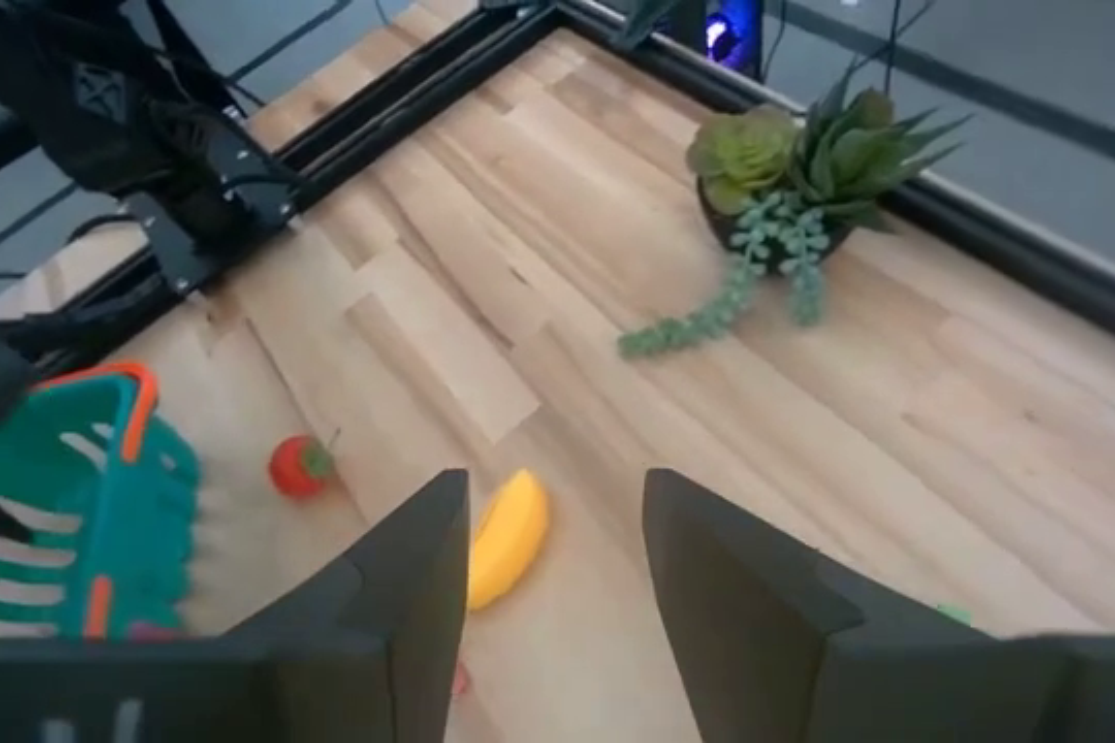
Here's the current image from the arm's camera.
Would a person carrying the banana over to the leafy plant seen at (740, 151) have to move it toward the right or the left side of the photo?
right
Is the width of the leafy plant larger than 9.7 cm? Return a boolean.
false
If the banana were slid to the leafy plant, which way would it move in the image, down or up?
up
